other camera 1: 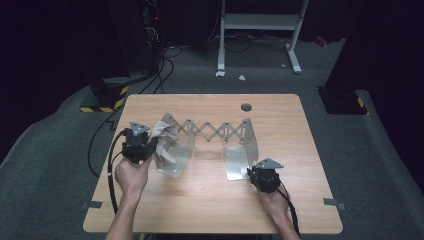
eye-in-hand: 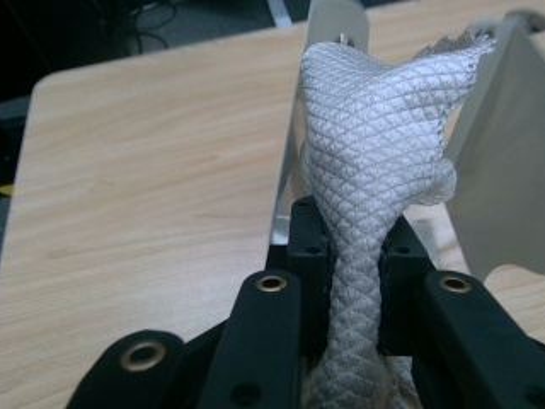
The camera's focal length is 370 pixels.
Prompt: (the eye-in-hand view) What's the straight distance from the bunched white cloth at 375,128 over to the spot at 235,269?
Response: 20.4 centimetres

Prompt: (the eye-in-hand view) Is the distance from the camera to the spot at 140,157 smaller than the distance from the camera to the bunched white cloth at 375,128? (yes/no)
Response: no

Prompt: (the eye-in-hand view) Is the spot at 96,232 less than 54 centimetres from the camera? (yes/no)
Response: yes

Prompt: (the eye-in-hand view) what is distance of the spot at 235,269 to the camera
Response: 27.4 centimetres

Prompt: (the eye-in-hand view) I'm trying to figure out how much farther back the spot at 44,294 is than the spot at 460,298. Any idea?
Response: 21.7 centimetres

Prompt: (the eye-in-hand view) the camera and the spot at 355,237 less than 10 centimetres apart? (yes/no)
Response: yes

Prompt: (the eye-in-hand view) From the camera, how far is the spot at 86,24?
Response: 125.7 centimetres

